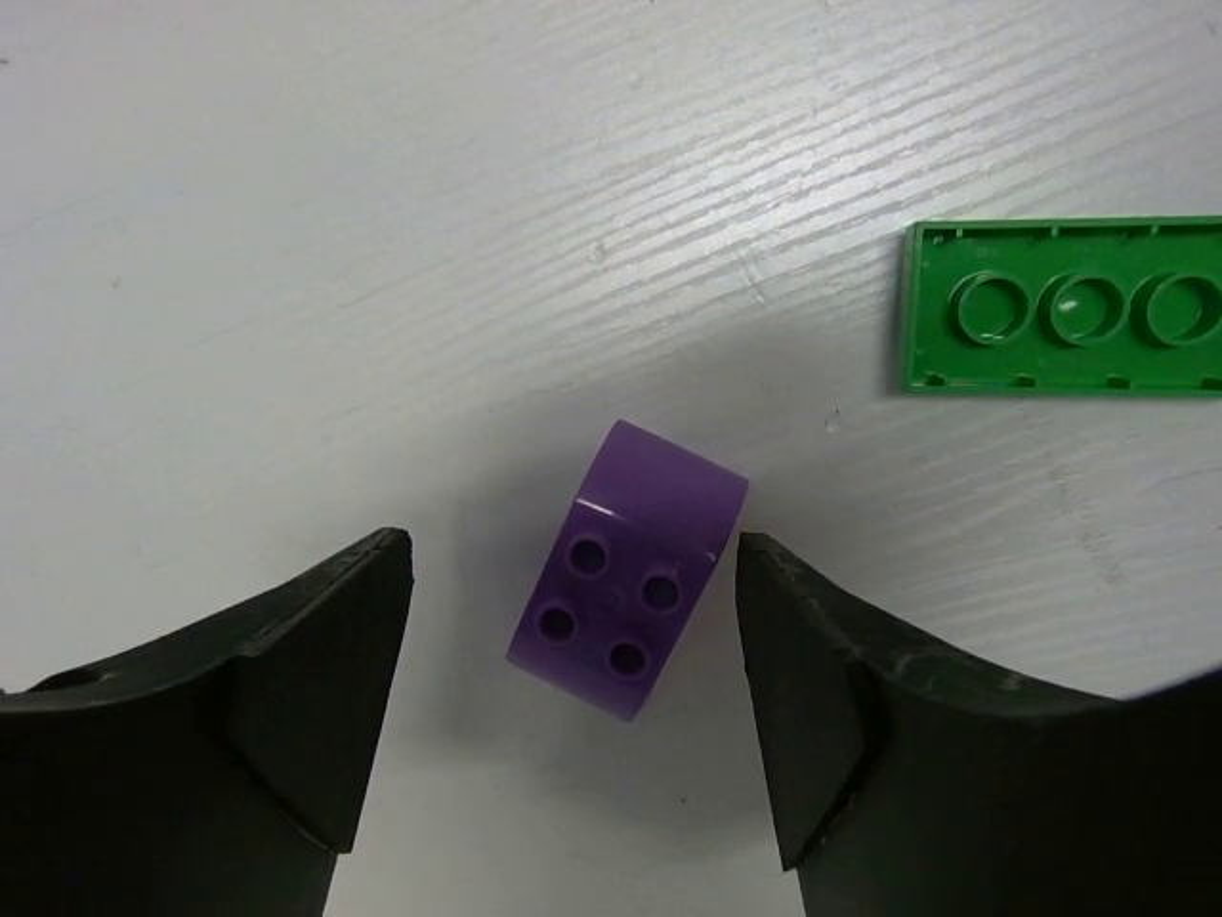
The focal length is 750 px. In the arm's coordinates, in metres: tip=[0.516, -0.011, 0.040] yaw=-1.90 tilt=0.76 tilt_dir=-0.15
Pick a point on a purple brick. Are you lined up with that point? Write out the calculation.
Purple brick: pixel (629, 574)
Spot straight below the gripper: (570, 549)
Error right in the image: about 0.012 m
Error up in the image: about -0.004 m
Image right, in the arm's axes = (cos(yaw), sin(yaw)) = (cos(-1.90), sin(-1.90)) = (-0.323, -0.946)
Image up, in the arm's axes = (-sin(yaw), cos(yaw)) = (0.946, -0.323)
Move = error right * image right + error up * image up = 0.012 * (-0.323, -0.946) + (-0.004) * (0.946, -0.323) = (-0.008, -0.010) m
New position = tip + move = (0.516, -0.011) + (-0.008, -0.010) = (0.508, -0.021) m
Distance to move = sqrt((-0.008)^2 + (-0.010)^2) = 0.013 m
Lined up (within 0.02 m)? 0.013 < 0.02, so yes
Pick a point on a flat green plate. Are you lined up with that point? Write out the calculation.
Flat green plate: pixel (1060, 306)
Spot straight below the gripper: (570, 549)
Error right in the image: about 0.092 m
Error up in the image: about 0.047 m
Image right, in the arm's axes = (cos(yaw), sin(yaw)) = (cos(-1.90), sin(-1.90)) = (-0.323, -0.946)
Image up, in the arm's axes = (-sin(yaw), cos(yaw)) = (0.946, -0.323)
Move = error right * image right + error up * image up = 0.092 * (-0.323, -0.946) + 0.047 * (0.946, -0.323) = (0.015, -0.102) m
New position = tip + move = (0.516, -0.011) + (0.015, -0.102) = (0.531, -0.113) m
Distance to move = sqrt(0.015^2 + (-0.102)^2) = 0.103 m
Lined up (within 0.02 m)? 0.103 >= 0.02, so no
